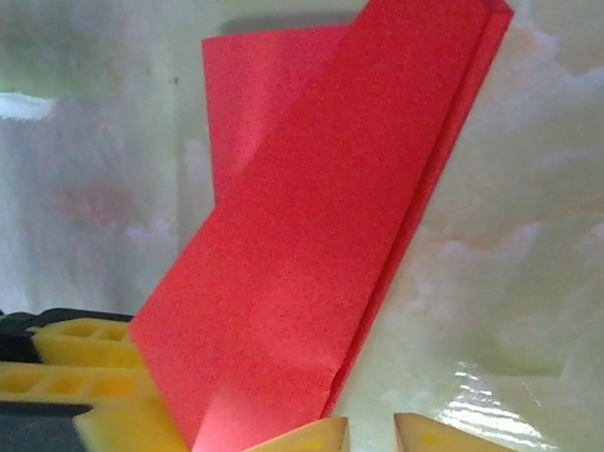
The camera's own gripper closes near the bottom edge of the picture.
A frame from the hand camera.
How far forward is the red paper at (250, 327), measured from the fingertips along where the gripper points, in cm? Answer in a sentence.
The along-axis distance from the fingertips to the red paper at (250, 327) works out to 3.5 cm.

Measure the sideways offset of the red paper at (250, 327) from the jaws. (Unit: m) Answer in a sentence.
The arm's lateral step to align the jaws with the red paper at (250, 327) is 0.030 m to the left.

